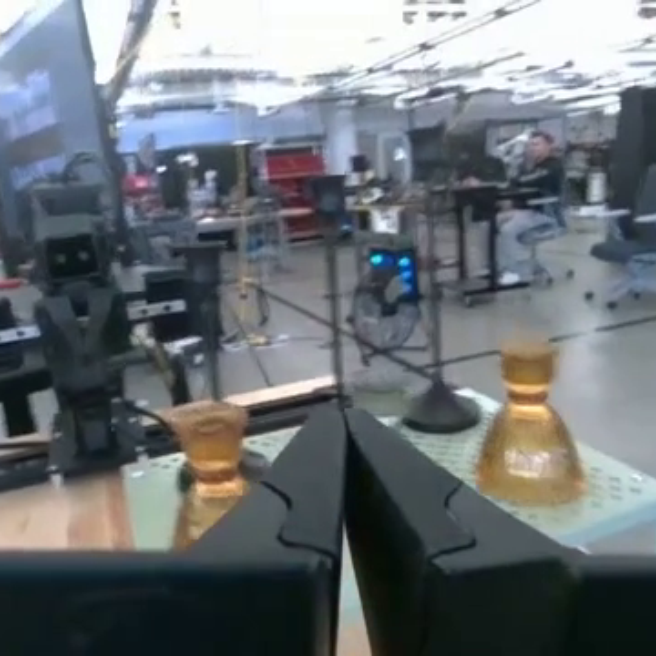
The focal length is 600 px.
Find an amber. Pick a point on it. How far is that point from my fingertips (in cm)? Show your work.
Where the fingertips would meet: pixel (344, 434), depth: about 10.9 cm
Amber: pixel (531, 474), depth: about 36.4 cm
Forward = object depth - fingertip depth = 36.4 - 10.9 = 25.5 cm
Right of the fingertips: about 13.9 cm
Down from the fingertips: about 6.9 cm
Distance = sqrt(forward^2 + right^2 + down^2) = sqrt(25.5^2 + 13.9^2 + 6.9^2) = 29.9 cm
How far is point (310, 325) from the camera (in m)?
4.819
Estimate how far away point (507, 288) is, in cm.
520.1
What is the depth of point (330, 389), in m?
0.914
